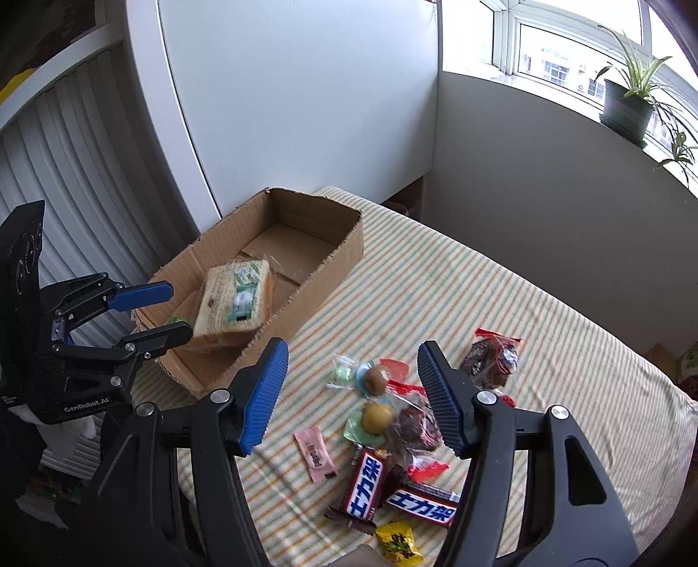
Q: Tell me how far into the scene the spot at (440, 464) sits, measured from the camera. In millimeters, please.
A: 172 millimeters
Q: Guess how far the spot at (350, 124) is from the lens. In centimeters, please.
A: 44.0 centimeters
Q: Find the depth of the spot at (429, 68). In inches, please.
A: 19.6 inches
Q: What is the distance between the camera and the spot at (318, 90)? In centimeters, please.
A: 35.2 centimeters
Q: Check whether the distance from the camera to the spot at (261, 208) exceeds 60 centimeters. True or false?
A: false
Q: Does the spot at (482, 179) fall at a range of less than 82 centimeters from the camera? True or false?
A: true
